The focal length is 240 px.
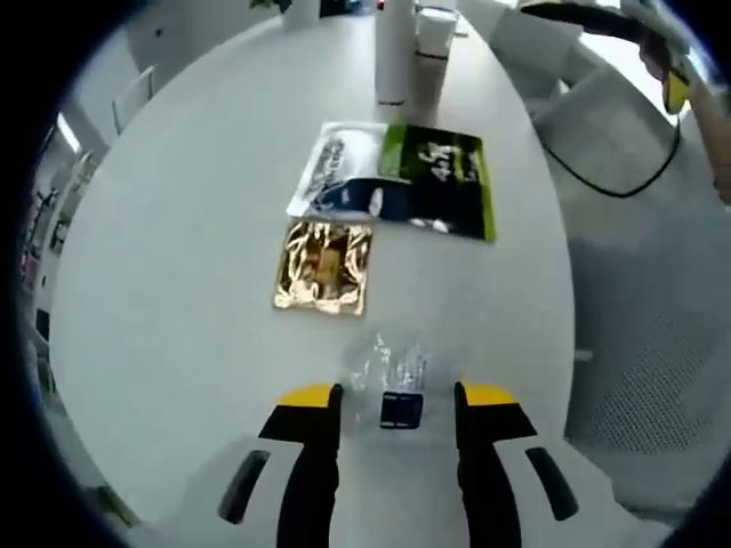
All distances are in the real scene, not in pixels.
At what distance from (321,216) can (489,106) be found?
257 millimetres

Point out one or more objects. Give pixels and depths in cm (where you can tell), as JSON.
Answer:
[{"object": "small clear sachet", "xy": [392, 383]}, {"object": "grey chair", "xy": [640, 297]}, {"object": "white tube", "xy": [394, 51]}, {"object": "gold sachet", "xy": [324, 266], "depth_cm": 15.9}, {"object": "green-and-black packet", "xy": [440, 183], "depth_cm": 18.1}, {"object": "white table", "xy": [171, 297]}]

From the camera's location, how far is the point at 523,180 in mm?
192

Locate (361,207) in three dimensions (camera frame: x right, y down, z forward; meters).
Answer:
(-0.020, -0.054, 0.171)

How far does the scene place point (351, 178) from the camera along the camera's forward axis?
0.179m

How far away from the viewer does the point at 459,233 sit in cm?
16.9

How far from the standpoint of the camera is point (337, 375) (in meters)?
0.139

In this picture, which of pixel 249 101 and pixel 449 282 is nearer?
pixel 449 282

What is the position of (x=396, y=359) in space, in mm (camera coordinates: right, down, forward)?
(5, 47, 142)

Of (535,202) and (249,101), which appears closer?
(535,202)

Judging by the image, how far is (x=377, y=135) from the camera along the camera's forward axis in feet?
0.646

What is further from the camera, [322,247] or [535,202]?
[535,202]

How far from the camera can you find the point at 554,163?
0.206m

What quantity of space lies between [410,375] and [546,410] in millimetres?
112

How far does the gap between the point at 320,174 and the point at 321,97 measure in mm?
142

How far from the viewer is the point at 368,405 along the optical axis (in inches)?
5.20

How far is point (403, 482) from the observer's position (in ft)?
0.388

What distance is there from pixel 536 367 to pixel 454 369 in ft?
0.214
